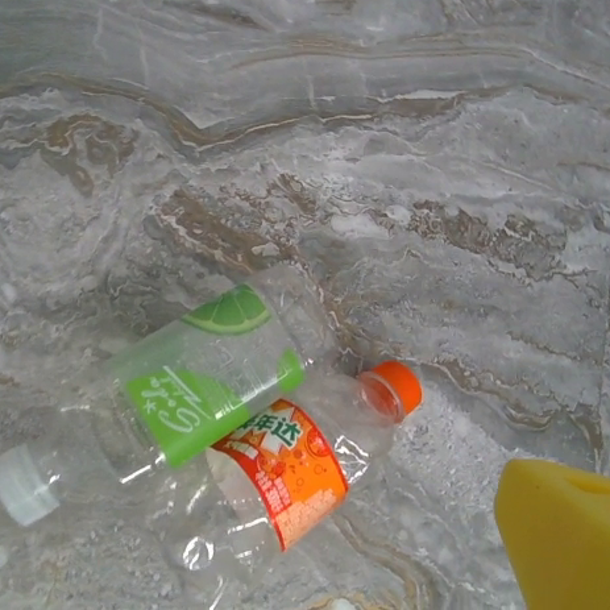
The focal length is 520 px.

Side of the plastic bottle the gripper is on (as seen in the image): right
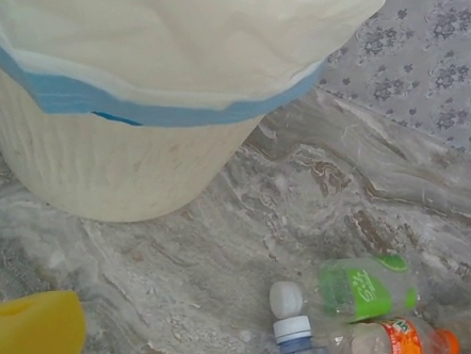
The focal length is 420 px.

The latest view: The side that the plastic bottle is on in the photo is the right.
